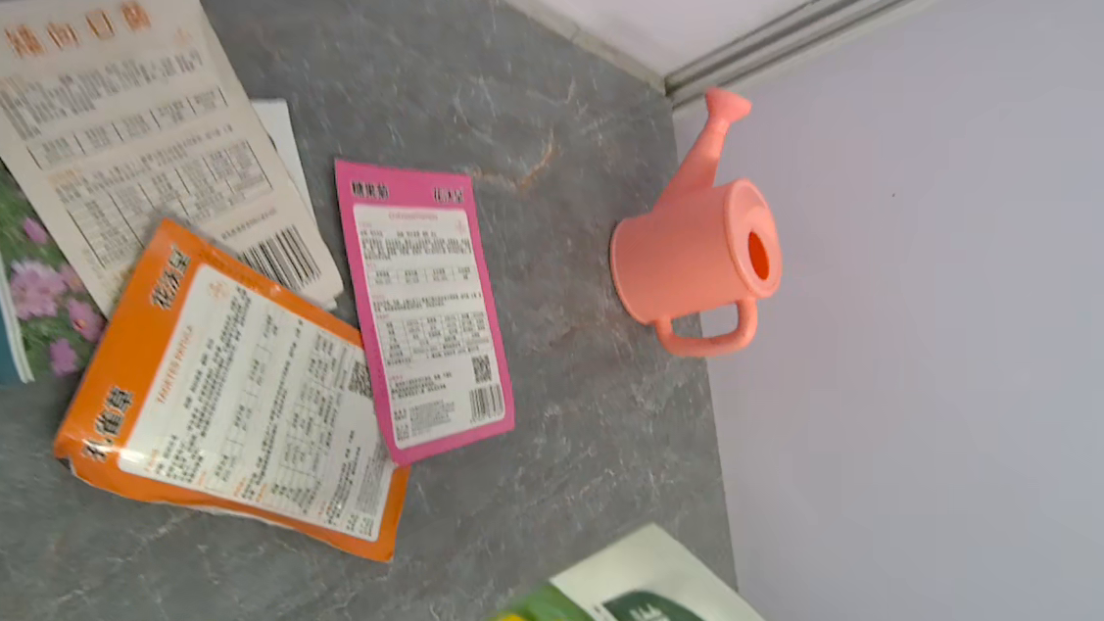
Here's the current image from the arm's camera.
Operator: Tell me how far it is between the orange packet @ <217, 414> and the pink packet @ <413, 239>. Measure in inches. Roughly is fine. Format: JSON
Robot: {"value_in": 6}
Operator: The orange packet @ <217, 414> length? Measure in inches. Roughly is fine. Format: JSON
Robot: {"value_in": 7}
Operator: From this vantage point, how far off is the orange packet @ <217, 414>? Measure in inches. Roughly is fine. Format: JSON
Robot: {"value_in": 12}
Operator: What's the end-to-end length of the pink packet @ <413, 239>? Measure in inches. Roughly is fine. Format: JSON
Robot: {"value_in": 7}
